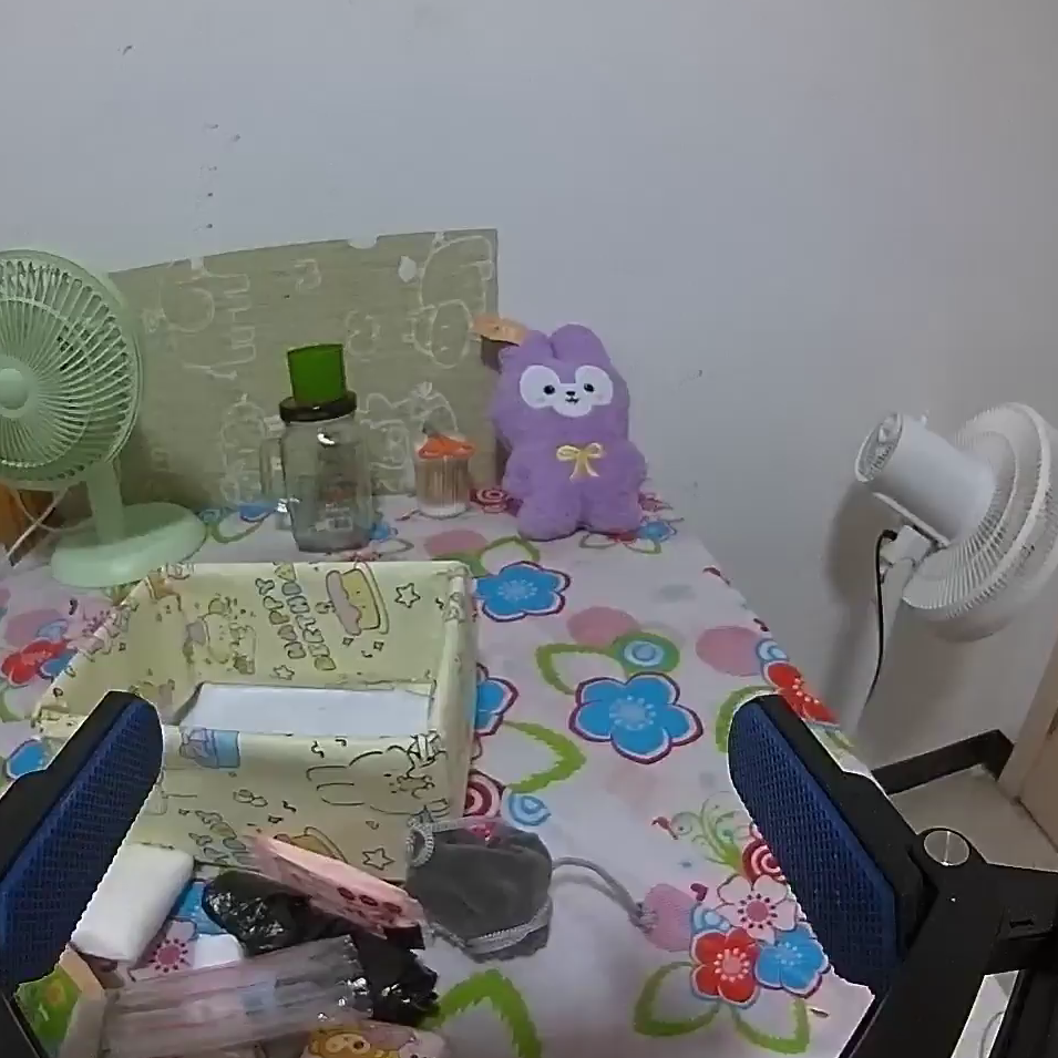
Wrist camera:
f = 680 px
If objects were handed over in order from the top of the image to the bottom, which of the white fan located at x=988, y=497 or the pink wet-wipe pack located at x=348, y=892 would be handed over last? The pink wet-wipe pack.
If a tool sweeps the pale green desk fan located at x=34, y=347 rightward in the camera image, does the pale green desk fan located at x=34, y=347 get closer to the purple plush rabbit located at x=575, y=468? Yes.
If the purple plush rabbit located at x=575, y=468 were moved slightly rightward in the frame, would it get farther from the white fan located at x=988, y=497 in the image? No.
Suppose the pale green desk fan located at x=34, y=347 gets carried past the pink wet-wipe pack located at x=348, y=892 to its far side. Would it go left or right across the image? Right.
Should someone behind the camera, looking the same way, grab the white fan located at x=988, y=497 with their right or left hand to avoid reaching across their body? Right.
Dragging both straight at the camera, does the pink wet-wipe pack located at x=348, y=892 reach it before the purple plush rabbit located at x=575, y=468? Yes.
